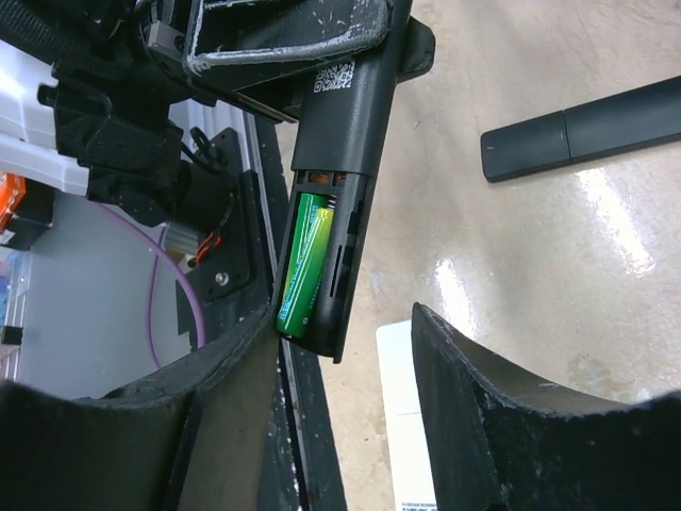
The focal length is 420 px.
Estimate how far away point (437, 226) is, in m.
0.32
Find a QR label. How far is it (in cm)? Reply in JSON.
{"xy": [336, 77], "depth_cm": 13.7}
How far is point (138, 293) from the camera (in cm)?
50.8
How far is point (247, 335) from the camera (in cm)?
10.8
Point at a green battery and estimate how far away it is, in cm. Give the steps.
Location: (301, 295)
Opposite edges: (289, 334), (326, 208)
Apparent span = sqrt((326 - 289)^2 + (334 - 208)^2) = 131 px
True span ≈ 4.3 cm
Distance = focal length * true span / apparent span = 420 * 4.3 / 131 = 13.8 cm
